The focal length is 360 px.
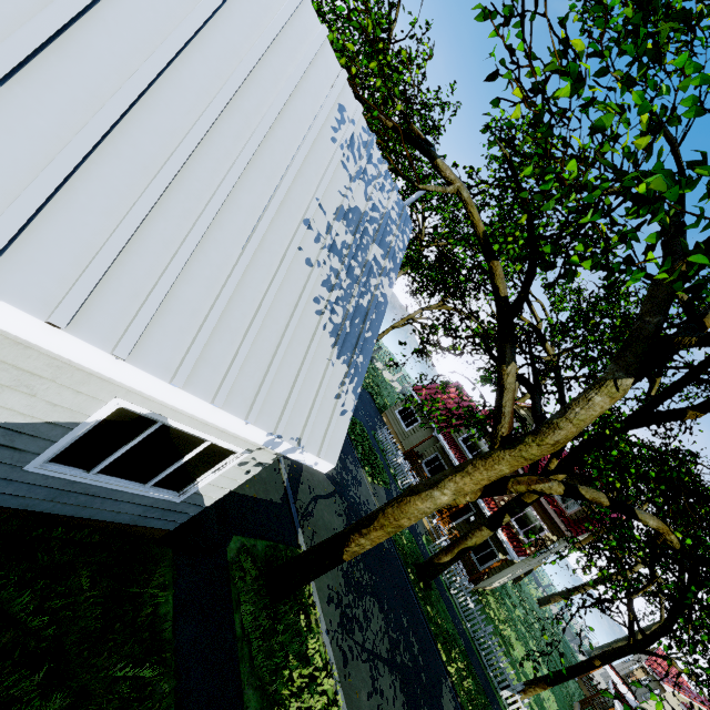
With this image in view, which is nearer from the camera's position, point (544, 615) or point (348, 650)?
point (348, 650)

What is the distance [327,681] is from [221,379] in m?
7.59

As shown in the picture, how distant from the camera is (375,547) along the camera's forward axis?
13.2 metres

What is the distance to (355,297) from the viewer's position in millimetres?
5383

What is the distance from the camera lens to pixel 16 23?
2205 millimetres

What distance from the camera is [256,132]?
3.71 m

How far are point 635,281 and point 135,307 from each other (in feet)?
13.5

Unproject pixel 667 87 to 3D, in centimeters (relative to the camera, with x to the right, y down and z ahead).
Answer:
(320, -275, 364)

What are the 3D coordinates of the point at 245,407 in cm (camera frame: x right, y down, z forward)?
(-117, 57, 381)

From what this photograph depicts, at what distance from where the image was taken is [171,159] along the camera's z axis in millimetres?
2988

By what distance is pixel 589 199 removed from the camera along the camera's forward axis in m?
3.35

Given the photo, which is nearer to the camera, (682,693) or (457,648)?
(457,648)

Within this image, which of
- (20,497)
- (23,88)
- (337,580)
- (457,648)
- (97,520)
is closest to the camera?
(23,88)

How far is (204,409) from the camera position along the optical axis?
348 centimetres

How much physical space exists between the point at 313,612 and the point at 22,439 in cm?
734

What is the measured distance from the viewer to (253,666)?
600cm

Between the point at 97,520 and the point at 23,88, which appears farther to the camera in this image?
the point at 97,520

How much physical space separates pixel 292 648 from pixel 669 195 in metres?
8.82

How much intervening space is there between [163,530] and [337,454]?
316cm

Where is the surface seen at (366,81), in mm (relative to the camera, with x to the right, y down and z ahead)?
(332, -7805, 10133)

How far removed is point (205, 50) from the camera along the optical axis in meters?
3.25

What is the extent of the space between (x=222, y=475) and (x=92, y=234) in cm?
370

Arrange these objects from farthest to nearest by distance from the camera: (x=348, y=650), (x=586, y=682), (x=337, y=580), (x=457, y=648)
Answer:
(x=586, y=682)
(x=457, y=648)
(x=337, y=580)
(x=348, y=650)
